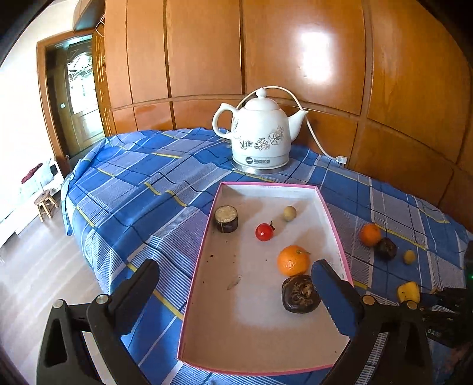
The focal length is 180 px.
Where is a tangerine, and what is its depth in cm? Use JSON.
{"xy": [293, 261], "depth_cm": 20.3}
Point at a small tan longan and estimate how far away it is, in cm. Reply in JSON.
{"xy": [290, 213], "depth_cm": 29.8}
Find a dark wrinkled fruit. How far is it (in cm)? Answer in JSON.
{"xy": [300, 293], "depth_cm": 17.5}
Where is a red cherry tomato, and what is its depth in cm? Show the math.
Pixel: (264, 232)
Endpoints: (255, 235), (274, 228)
Span in pixels = √((274 - 255)² + (235 - 228)²) = 20 px
True span ≈ 3.1 cm
Depth = focal length × true span / span in pixels = 180 × 3.1 / 20 = 27.9 cm
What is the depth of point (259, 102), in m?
0.367
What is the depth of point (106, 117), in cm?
183.0
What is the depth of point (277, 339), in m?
0.157
